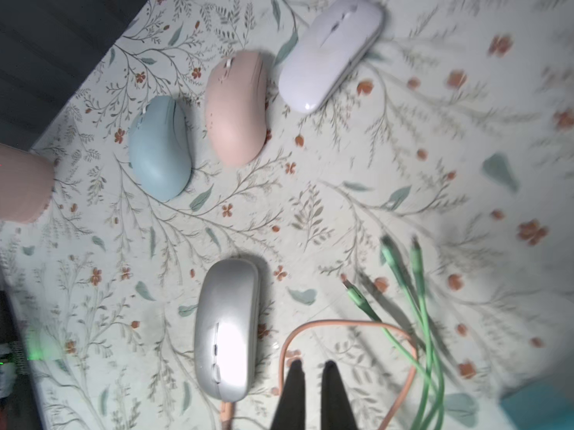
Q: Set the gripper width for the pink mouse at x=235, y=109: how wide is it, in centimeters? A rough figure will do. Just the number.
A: 6
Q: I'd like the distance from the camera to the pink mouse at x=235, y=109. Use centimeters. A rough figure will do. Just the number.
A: 24
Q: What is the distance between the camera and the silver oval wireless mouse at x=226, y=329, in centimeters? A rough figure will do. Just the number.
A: 22
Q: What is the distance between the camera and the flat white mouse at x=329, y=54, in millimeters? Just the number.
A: 227
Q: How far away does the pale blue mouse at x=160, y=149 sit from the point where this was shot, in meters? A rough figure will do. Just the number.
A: 0.26
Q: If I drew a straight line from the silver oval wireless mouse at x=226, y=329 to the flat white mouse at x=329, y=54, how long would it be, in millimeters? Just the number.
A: 235
